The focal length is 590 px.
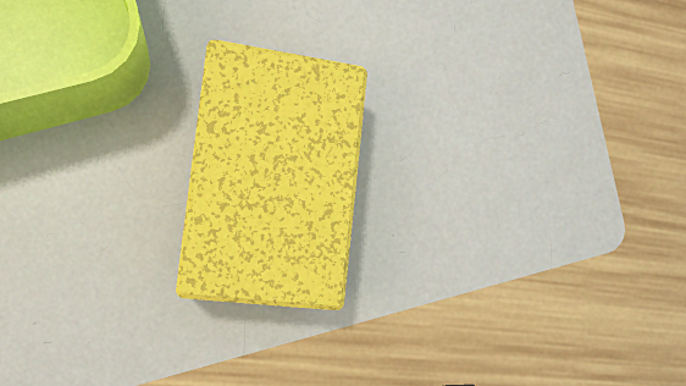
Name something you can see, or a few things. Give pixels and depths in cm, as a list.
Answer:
- sponge [272,178]: 22.2 cm

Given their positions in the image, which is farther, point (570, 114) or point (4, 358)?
point (570, 114)

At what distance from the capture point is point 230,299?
0.708 ft

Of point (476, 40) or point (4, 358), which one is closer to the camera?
point (4, 358)

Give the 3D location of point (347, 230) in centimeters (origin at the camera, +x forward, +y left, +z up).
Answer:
(22.7, -0.2, -1.4)

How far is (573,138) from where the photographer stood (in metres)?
0.298

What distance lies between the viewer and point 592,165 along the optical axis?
11.80 inches

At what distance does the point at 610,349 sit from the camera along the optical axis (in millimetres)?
294

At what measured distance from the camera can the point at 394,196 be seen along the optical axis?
0.273 meters

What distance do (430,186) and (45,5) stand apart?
7.08 inches

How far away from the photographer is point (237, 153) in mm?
219

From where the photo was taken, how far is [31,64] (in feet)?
0.781

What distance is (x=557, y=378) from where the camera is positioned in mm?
286

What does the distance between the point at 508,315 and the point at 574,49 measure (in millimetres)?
139

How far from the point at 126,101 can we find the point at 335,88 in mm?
86

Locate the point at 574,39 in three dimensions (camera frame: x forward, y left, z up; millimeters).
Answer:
(303, -118, 78)

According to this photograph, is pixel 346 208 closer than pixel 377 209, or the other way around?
pixel 346 208

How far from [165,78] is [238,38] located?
0.036 meters
